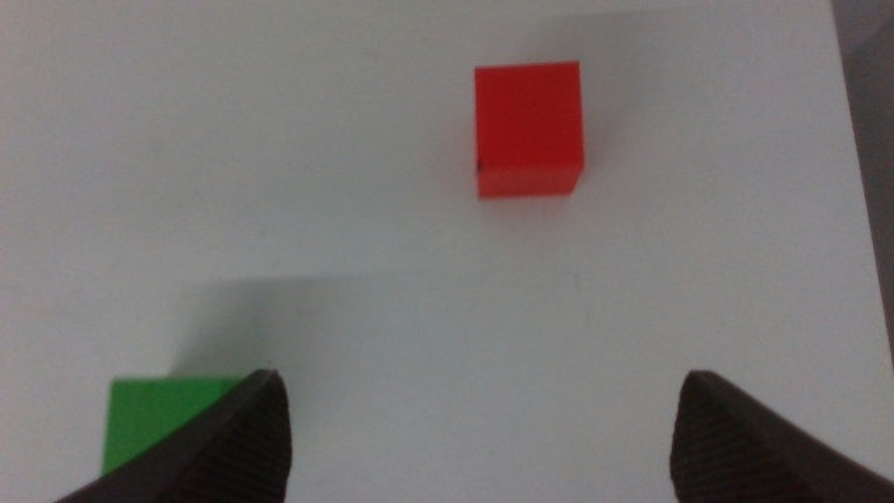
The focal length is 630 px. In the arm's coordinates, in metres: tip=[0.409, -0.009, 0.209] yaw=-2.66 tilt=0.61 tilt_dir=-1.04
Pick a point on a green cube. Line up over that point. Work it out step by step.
Green cube: at (158, 421)
Where the gripper would land: (473, 422)
Gap right in the image ≈ -0.134 m
Gap up in the image ≈ 0.000 m
Image right, in the arm's axes = (cos(yaw), sin(yaw)) = (cos(-2.66), sin(-2.66)) = (-0.886, -0.463)
Image up, in the arm's axes = (-sin(yaw), cos(yaw)) = (0.463, -0.886)
Move = gap right × image right + gap up × image up = -0.134 × (-0.886, -0.463) + 0.000 × (0.463, -0.886) = (0.119, 0.062) m
Target = tip + move = (0.409, -0.009) + (0.119, 0.062) = (0.528, 0.053) m
Length of the move = √(0.119² + 0.062²) = 0.134 m
Lined up to begin with (within 0.02 m)? 0.134 ≥ 0.02, so no
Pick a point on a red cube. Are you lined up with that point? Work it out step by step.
Red cube: at (530, 129)
Where the gripper would land: (473, 422)
Gap right in the image ≈ 0.027 m
Gap up in the image ≈ 0.130 m
Image right, in the arm's axes = (cos(yaw), sin(yaw)) = (cos(-2.66), sin(-2.66)) = (-0.886, -0.463)
Image up, in the arm's axes = (-sin(yaw), cos(yaw)) = (0.463, -0.886)
Move = gap right × image right + gap up × image up = 0.027 × (-0.886, -0.463) + 0.130 × (0.463, -0.886) = (0.036, -0.128) m
Target = tip + move = (0.409, -0.009) + (0.036, -0.128) = (0.445, -0.137) m
Length of the move = √(0.036² + (-0.128)²) = 0.133 m
Lined up (within 0.02 m)? 0.133 ≥ 0.02, so no
